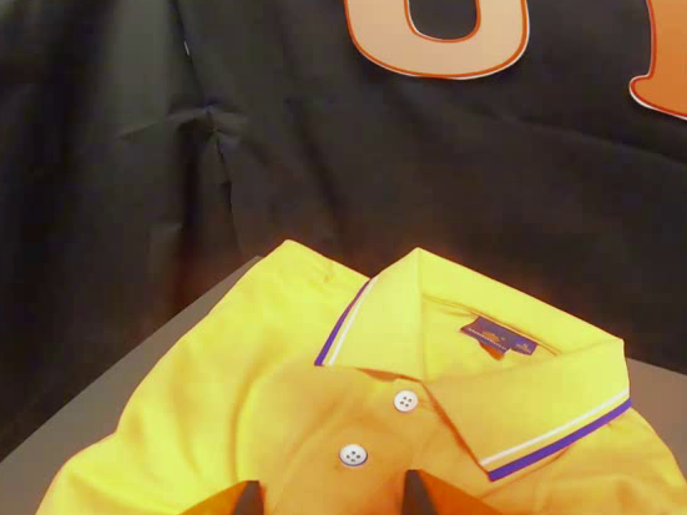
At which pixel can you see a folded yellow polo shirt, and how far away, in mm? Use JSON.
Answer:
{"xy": [223, 412], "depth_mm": 187}

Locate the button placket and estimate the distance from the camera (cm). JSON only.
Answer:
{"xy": [353, 454], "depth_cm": 15.5}

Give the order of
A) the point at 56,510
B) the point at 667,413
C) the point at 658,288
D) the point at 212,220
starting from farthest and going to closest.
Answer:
1. the point at 212,220
2. the point at 658,288
3. the point at 667,413
4. the point at 56,510

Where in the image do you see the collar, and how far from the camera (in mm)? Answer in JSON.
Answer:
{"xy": [523, 407], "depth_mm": 170}

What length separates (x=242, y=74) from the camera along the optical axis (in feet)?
2.212

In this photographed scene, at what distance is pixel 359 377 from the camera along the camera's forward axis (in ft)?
0.669

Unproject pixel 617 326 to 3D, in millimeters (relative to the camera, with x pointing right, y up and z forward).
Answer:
(485, -115, 576)

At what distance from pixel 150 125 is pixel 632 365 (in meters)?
0.764

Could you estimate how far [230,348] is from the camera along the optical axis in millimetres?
235

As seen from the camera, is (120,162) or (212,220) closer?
(120,162)

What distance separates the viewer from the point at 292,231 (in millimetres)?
846

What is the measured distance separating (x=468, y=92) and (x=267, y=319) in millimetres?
500

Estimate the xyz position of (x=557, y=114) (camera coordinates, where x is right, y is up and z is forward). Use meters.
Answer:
(0.304, 0.251, 0.483)

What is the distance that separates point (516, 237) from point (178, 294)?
2.146 feet

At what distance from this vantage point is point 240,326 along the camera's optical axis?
25.5 cm

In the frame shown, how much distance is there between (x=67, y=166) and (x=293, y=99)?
0.419 m

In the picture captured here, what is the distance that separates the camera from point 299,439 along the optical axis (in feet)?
0.546

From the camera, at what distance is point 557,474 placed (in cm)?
13.5

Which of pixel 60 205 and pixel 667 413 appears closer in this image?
pixel 667 413

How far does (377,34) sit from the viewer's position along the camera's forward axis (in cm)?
55.0
